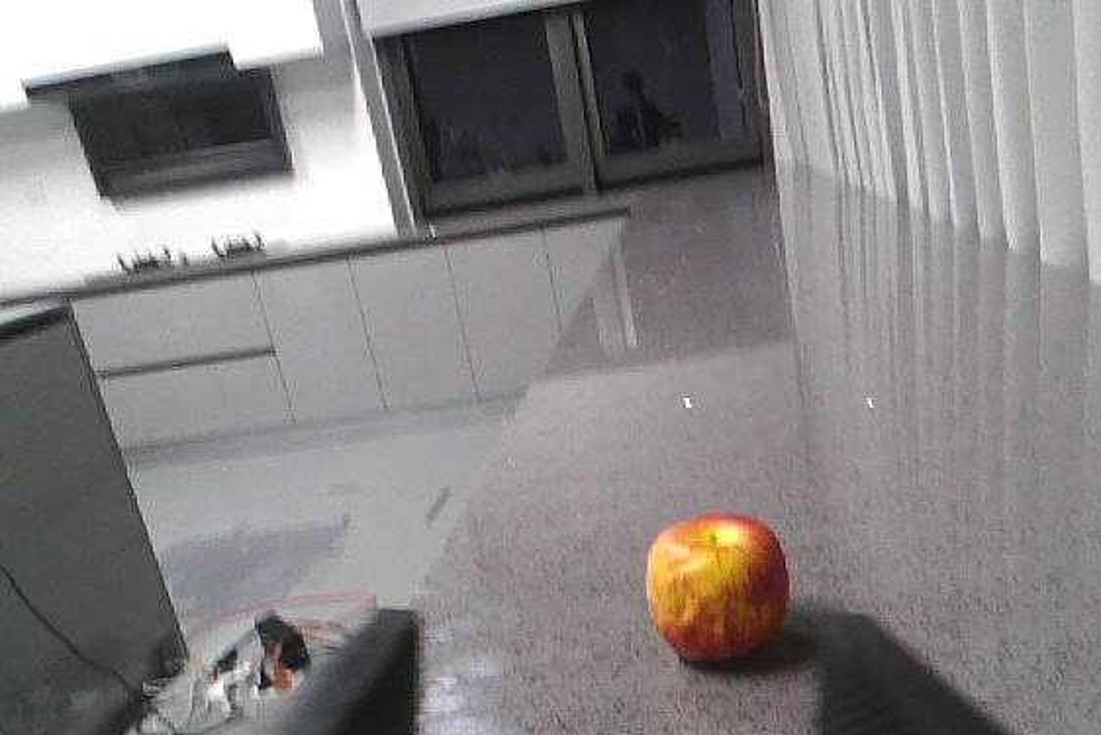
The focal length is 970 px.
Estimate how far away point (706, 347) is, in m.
1.147
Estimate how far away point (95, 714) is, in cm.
216.3
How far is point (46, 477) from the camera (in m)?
2.037
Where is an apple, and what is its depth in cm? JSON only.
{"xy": [716, 579], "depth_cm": 45.4}
